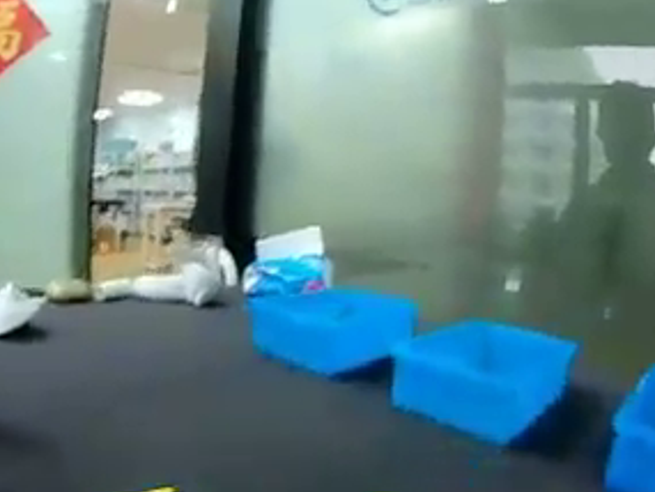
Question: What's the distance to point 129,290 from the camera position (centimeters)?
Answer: The depth of point 129,290 is 67.5 centimeters.

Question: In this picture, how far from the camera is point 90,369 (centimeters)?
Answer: The distance from the camera to point 90,369 is 39.4 centimeters.

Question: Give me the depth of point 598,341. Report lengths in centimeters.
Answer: Looking through the camera, point 598,341 is about 53.6 centimeters away.

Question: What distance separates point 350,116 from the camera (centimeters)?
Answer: The camera sees point 350,116 at a depth of 80.2 centimeters.

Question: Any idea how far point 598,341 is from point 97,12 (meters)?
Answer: The Euclidean distance from point 598,341 to point 97,12 measures 1.873 meters.

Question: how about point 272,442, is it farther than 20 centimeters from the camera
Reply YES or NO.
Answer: YES

